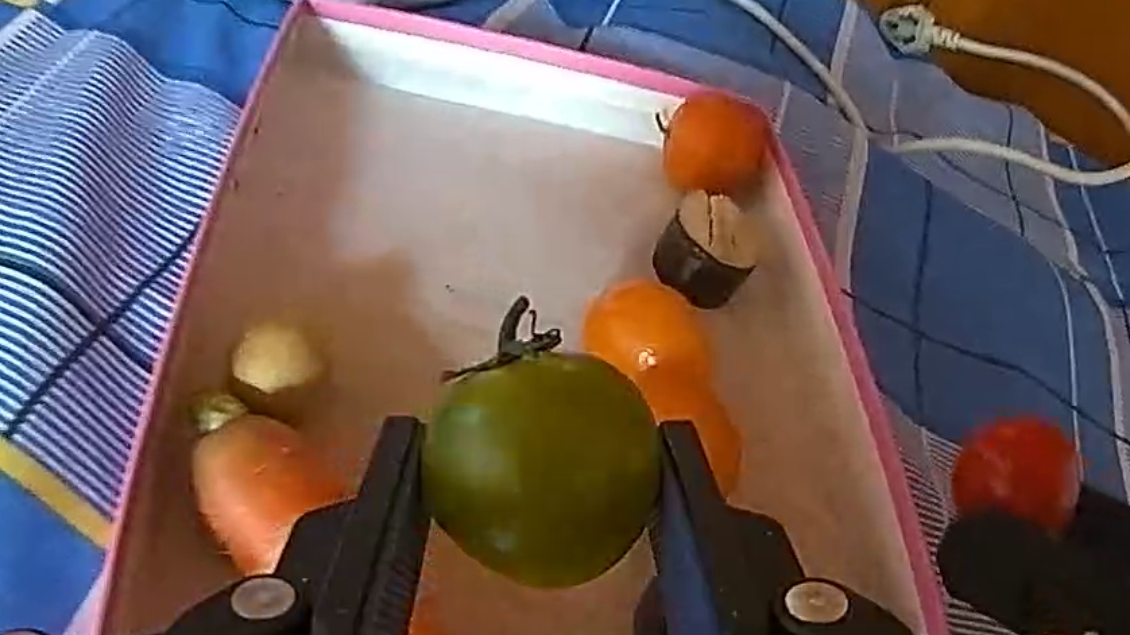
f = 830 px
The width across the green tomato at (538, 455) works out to 32 millimeters.
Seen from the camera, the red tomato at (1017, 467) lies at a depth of 134 millimeters.
